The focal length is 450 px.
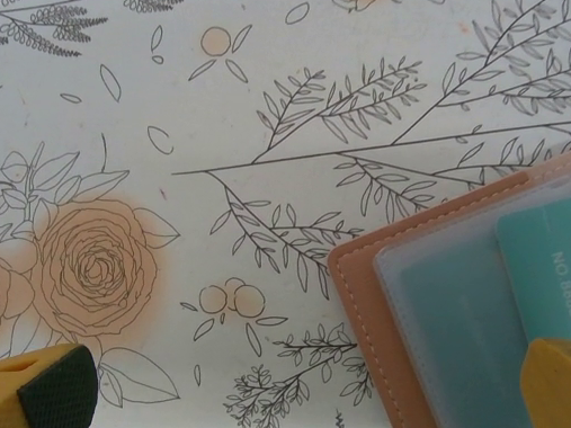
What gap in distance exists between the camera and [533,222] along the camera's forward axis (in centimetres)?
11.1

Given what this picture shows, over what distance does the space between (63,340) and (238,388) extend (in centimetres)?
5.5

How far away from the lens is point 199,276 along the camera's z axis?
5.12 inches

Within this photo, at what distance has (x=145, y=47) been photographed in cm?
13.6

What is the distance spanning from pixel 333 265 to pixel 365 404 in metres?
0.039

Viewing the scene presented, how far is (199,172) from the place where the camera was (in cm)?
13.1

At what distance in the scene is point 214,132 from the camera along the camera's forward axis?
0.431ft

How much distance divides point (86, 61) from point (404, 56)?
98mm

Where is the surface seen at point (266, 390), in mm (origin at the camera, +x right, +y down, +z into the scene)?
(-5, 50, 126)

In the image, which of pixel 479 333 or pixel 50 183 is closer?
pixel 479 333

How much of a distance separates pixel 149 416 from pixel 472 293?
97mm

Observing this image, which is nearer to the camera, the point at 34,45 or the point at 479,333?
the point at 479,333

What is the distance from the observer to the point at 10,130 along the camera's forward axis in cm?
14.1

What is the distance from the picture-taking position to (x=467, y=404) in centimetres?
11.3

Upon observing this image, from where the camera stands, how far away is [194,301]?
5.12 inches

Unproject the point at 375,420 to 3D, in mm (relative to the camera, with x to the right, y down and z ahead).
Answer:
(25, 56, 121)

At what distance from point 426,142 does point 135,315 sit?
98 mm

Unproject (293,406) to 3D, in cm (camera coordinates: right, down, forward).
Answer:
(0.2, 5.3, 12.5)

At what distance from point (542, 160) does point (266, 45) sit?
8.5 cm

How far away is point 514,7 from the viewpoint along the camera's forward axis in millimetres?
121
